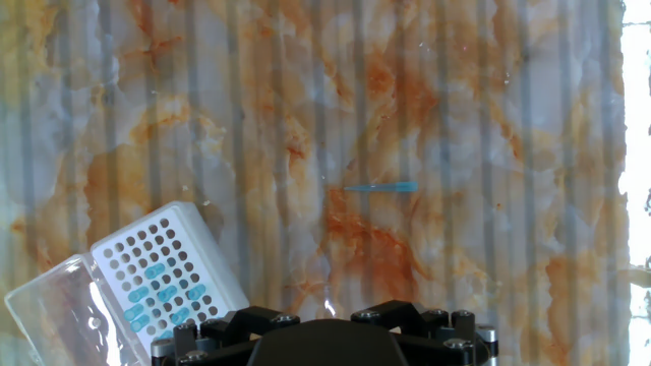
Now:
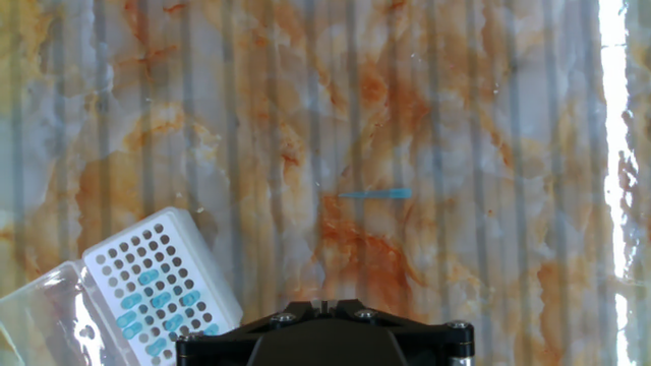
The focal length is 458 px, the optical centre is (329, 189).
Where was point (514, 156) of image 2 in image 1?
[524, 148]
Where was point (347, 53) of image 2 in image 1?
[353, 43]
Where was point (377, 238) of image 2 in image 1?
[383, 231]
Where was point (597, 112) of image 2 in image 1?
[612, 102]
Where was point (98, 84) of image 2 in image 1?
[104, 77]
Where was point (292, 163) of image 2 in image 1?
[297, 156]
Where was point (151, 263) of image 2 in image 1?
[157, 257]
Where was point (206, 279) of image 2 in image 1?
[212, 272]
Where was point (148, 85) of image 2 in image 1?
[153, 78]
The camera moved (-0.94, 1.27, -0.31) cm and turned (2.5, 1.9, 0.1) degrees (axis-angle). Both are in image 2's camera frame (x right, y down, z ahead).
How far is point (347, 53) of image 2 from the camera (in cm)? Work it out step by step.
Same point in image 1: (353, 43)
Lens distortion: small
With the camera's turn undone = (353, 43) rotated by (-2.5, -1.9, -0.1) degrees = (337, 65)
Disparity in y = 65 - 53 = 12 px
Pixels from centre = 65 - 189 = -124 px
Depth = (focal length × move down - pixels from centre × move ahead) / disparity = (458 × 1.27 - (-124) × (-0.31)) / 12 = (581.66 - 38.44) / 12 = 543.22 / 12 = 45.3 cm
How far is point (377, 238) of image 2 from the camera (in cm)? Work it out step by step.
Same point in image 1: (383, 231)
Lens distortion: small
With the camera's turn undone = (383, 231) rotated by (-2.5, -1.9, -0.1) degrees = (368, 251)
Disparity in y = 251 - 238 = 13 px
Pixels from centre = 251 - 189 = 62 px
Depth = (focal length × move down - pixels from centre × move ahead) / disparity = (458 × 1.27 - 62 × (-0.31)) / 13 = (581.66 - (-19.22)) / 13 = 600.88 / 13 = 46.2 cm
